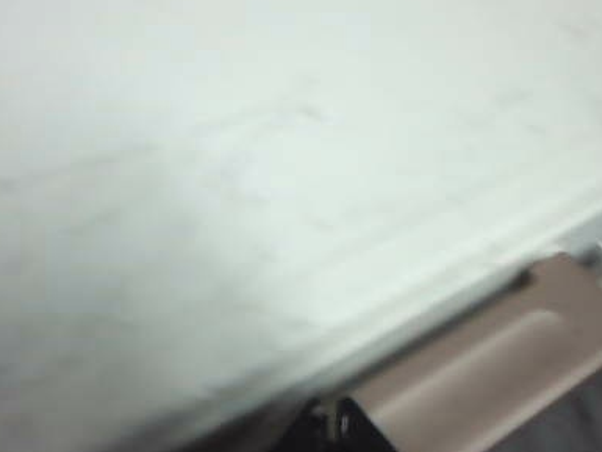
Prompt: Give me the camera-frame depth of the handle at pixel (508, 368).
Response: 0.140 meters

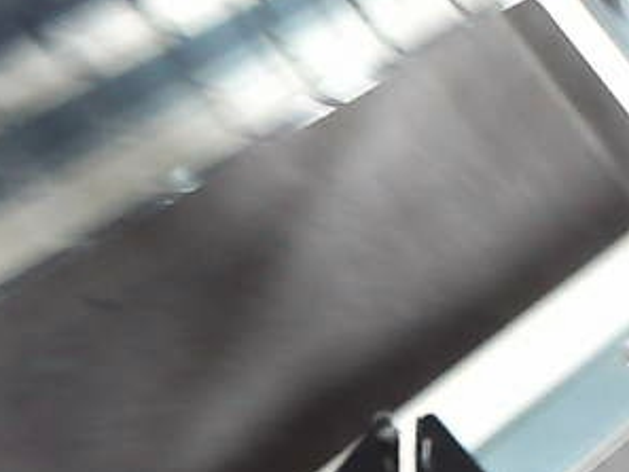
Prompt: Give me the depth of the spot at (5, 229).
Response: 0.299 meters

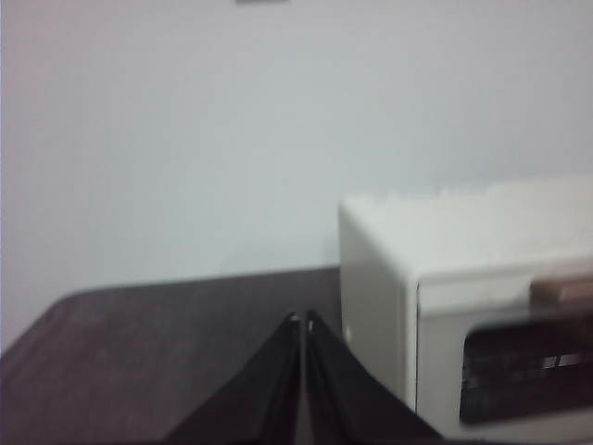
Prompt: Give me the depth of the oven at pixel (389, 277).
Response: 0.295 meters

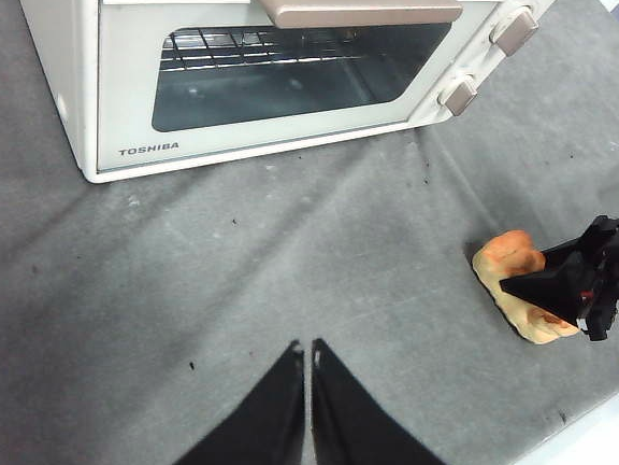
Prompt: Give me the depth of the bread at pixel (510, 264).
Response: 0.440 meters

